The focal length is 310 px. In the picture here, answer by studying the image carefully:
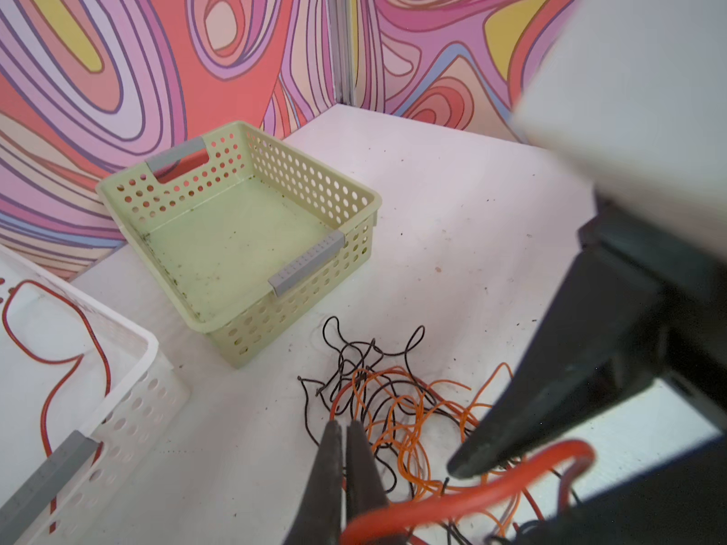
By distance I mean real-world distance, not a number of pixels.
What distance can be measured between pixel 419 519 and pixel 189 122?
0.559 metres

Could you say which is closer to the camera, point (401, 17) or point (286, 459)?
point (286, 459)

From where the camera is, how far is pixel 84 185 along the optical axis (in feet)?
1.233

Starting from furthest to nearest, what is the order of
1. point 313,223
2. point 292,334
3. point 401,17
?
1. point 401,17
2. point 313,223
3. point 292,334

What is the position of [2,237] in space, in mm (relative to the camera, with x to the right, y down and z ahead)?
(-427, -38, 329)

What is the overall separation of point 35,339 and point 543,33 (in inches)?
30.16

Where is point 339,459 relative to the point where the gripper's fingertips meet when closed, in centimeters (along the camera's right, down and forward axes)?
(0.1, -0.5, -1.8)

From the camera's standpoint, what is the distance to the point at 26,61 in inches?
11.77

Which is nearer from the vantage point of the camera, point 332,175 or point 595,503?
point 595,503

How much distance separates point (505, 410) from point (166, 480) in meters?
0.265

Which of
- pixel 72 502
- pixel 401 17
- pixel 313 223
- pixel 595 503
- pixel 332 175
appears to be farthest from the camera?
pixel 401 17

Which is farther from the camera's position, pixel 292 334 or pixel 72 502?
pixel 292 334

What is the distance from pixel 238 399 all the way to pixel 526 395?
9.86 inches

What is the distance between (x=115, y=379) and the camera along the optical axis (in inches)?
10.88

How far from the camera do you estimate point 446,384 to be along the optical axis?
0.276 meters

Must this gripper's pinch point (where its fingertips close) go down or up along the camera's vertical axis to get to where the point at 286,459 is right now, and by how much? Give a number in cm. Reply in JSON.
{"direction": "down", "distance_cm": 8.9}

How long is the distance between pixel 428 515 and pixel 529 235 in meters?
0.385

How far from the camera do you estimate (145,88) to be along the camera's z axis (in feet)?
1.299

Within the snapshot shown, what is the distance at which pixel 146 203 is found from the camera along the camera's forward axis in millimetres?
395

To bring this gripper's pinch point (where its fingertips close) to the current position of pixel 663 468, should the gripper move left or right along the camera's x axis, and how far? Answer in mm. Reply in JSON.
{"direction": "right", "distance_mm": 68}

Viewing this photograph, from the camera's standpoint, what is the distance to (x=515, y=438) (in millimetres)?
101

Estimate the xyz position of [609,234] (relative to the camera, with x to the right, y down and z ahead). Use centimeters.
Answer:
(6.5, -0.9, 8.6)

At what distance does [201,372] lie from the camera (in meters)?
0.286

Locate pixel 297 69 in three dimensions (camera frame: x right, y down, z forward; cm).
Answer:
(-13.4, -38.0, 59.5)

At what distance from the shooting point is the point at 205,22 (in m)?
0.430

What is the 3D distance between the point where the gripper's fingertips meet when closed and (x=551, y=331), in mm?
69

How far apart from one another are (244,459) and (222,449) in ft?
0.069
